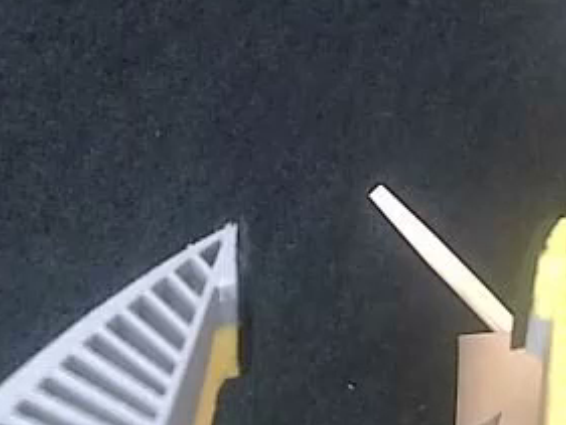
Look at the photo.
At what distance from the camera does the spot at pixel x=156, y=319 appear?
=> Approximately 0.112m.
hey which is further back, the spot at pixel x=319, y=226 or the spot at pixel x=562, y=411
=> Farther: the spot at pixel x=319, y=226
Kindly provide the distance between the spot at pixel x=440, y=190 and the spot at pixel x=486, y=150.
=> They're about 0.015m apart.
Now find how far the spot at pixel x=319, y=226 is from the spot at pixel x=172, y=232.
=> It's about 0.033m.
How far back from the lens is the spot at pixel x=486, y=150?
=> The depth is 0.211m.
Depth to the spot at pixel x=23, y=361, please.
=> Close to 0.205m.
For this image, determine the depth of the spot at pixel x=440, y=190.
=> Somewhere near 0.210m.
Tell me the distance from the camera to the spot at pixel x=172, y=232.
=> 0.208m from the camera.
